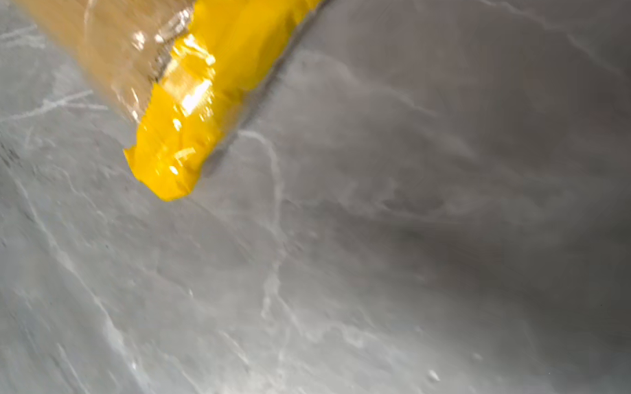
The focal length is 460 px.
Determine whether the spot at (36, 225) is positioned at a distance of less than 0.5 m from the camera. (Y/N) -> Y
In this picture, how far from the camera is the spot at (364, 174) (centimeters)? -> 16.0
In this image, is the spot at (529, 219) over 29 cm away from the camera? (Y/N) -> N
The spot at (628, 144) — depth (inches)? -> 5.6
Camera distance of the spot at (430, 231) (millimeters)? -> 155
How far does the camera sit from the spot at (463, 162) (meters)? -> 0.152
